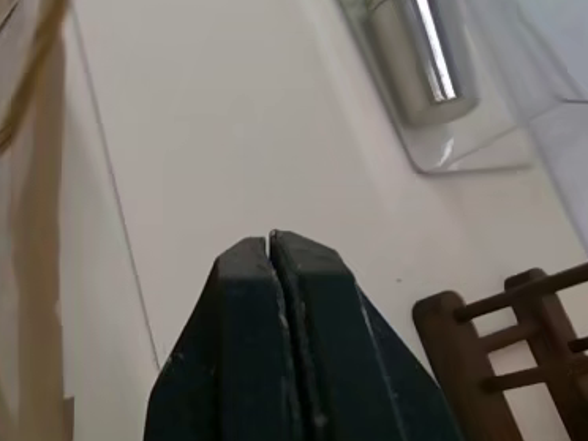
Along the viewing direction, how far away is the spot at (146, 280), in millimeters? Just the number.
261
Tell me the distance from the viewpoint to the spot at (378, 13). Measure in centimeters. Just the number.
43
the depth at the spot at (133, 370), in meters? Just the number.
0.24
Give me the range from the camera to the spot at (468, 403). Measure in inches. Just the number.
14
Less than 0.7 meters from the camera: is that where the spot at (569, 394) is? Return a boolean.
True
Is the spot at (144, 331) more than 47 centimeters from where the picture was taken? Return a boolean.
False
